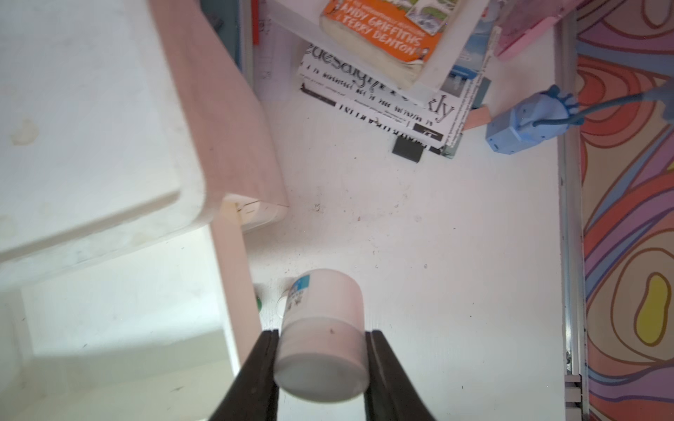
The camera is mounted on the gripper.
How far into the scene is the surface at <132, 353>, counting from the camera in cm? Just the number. 22.7
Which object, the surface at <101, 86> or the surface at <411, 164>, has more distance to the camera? surface at <411, 164>
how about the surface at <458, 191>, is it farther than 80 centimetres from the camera no
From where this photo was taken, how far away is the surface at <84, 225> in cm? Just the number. 13.5
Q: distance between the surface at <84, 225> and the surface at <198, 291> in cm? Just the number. 11.0
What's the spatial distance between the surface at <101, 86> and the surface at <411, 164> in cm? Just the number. 36.1
